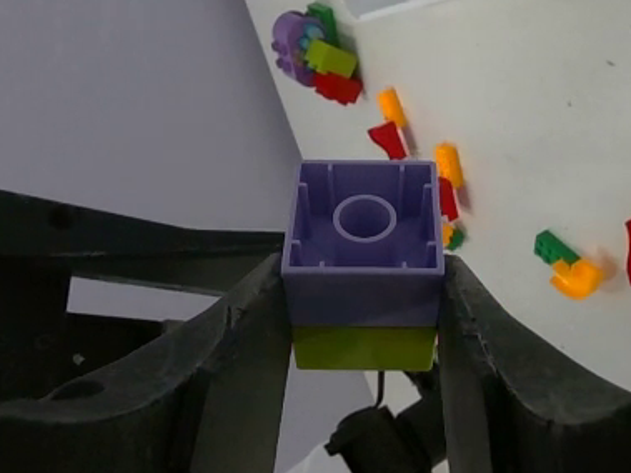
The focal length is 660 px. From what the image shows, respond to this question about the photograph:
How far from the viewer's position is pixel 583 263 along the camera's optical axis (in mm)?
369

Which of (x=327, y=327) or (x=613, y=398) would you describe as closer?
(x=613, y=398)

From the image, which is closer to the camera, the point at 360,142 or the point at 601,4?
the point at 601,4

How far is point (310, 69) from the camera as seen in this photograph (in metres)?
0.56

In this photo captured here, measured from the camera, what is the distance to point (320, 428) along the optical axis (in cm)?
97.8

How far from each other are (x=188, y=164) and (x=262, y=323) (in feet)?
2.38

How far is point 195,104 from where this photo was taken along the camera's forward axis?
2.631 ft

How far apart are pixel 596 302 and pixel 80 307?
61.5cm

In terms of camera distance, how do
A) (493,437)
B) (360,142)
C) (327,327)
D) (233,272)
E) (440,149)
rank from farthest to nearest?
(360,142) > (440,149) > (233,272) > (327,327) > (493,437)

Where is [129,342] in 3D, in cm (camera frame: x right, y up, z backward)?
(-6.2, -3.5, -23.2)

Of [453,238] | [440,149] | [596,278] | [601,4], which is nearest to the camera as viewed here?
[601,4]

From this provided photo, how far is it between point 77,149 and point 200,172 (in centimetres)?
14.1

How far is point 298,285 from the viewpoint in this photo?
0.14 m

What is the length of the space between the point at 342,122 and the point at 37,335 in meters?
0.47

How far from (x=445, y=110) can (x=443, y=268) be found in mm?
349

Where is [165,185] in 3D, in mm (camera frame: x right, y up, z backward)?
(-179, 63, -814)

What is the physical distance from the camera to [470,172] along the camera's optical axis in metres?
0.46

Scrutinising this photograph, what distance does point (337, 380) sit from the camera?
0.97 metres

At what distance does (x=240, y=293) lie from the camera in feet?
0.38

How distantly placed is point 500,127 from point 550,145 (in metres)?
0.04

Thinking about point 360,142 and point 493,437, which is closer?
point 493,437

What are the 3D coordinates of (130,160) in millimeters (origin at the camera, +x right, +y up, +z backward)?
(-216, 90, -793)

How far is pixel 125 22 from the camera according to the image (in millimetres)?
754
